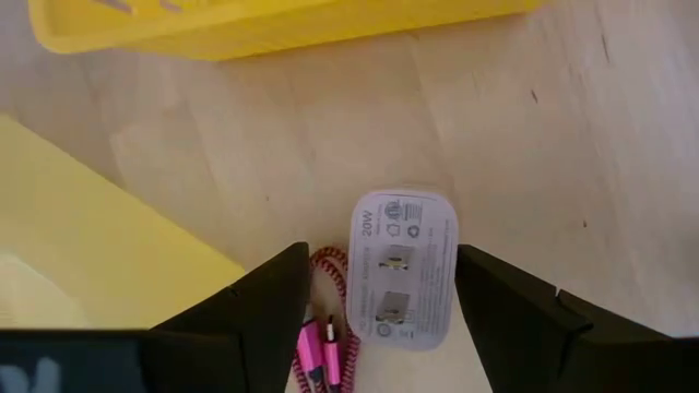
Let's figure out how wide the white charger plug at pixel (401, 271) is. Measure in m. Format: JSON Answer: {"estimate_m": 0.028}
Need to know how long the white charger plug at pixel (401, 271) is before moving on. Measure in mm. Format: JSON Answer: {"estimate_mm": 42}
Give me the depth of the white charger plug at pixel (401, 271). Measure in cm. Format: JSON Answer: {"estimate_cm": 9.3}
